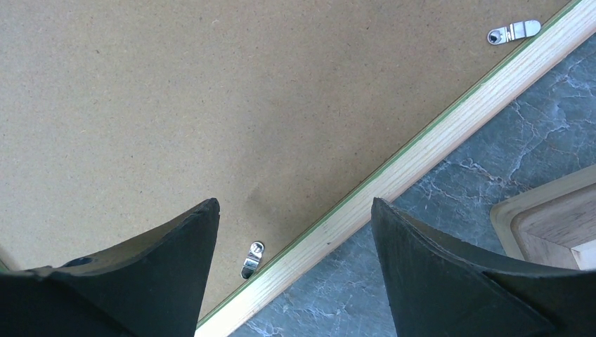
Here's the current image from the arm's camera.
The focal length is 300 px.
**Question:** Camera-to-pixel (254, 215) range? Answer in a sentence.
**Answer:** Along the camera's viewing axis, pixel (254, 215) is 7.0 inches out.

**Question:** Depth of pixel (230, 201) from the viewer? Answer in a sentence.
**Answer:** Pixel (230, 201) has a depth from the camera of 7.0 inches.

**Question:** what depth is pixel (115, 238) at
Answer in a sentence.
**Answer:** From where the picture was taken, pixel (115, 238) is about 7.6 inches away.

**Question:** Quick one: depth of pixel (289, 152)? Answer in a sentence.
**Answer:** Pixel (289, 152) has a depth from the camera of 6.7 inches.

